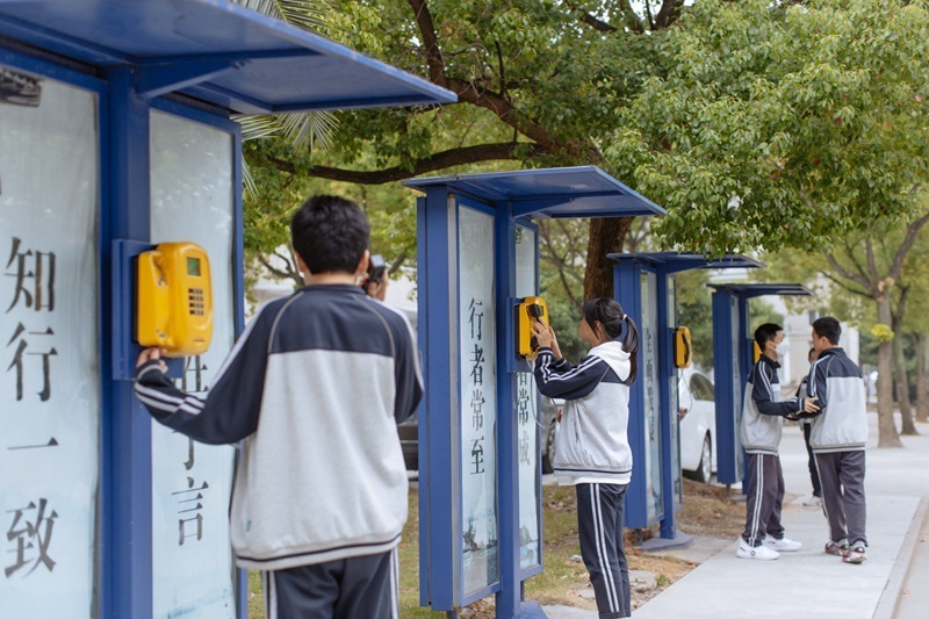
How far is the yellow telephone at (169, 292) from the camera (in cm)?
372.5
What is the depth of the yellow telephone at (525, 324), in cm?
664.1
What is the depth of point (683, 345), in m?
10.30
